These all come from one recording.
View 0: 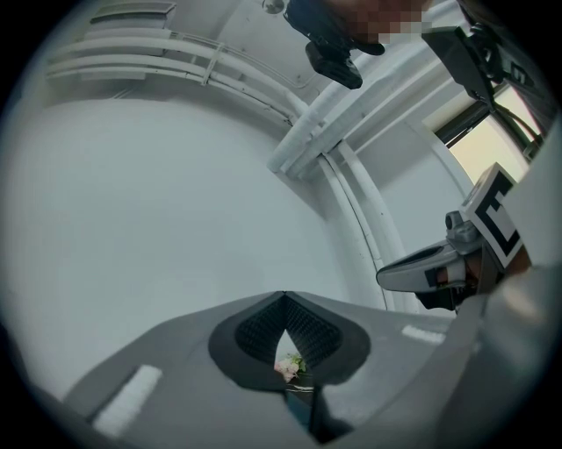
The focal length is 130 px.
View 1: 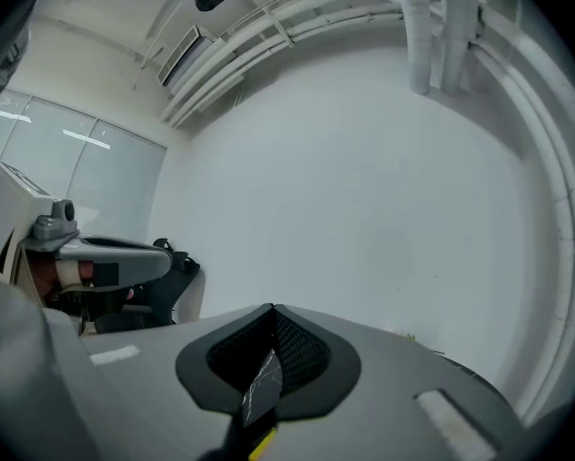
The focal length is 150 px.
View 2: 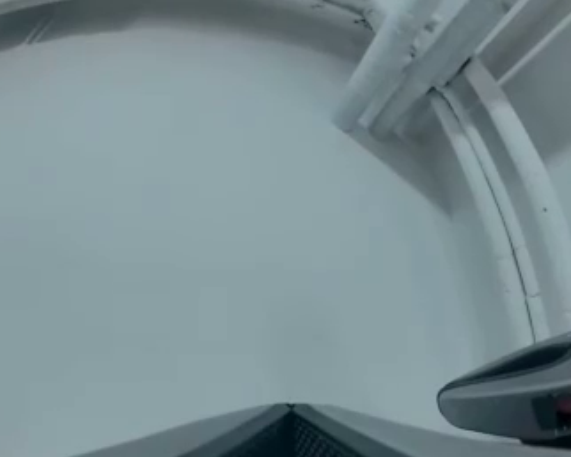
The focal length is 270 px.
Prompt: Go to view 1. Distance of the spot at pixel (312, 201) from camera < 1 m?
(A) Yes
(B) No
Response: (A)

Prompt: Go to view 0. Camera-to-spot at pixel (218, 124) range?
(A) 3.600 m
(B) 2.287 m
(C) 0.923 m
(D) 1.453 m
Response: (C)

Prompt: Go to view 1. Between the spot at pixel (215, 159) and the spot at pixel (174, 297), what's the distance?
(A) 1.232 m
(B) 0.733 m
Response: (A)

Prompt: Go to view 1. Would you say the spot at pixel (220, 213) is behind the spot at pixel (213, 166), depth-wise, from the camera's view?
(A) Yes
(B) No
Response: (B)

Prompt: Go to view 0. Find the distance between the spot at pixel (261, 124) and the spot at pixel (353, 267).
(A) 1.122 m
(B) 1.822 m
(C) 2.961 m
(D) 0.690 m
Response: (B)

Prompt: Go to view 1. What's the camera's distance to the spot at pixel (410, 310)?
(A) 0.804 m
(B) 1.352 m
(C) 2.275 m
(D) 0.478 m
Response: (D)

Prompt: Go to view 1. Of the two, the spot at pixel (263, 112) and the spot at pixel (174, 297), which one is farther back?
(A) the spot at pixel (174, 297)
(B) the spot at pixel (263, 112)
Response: (B)

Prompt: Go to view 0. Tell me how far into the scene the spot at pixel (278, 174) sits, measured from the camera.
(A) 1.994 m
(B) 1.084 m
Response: (B)

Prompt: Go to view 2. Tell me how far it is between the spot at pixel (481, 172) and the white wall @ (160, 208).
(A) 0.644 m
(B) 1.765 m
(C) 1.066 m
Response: (C)

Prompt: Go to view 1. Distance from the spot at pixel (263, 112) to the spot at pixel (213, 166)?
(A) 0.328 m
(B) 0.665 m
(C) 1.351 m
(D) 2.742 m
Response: (B)

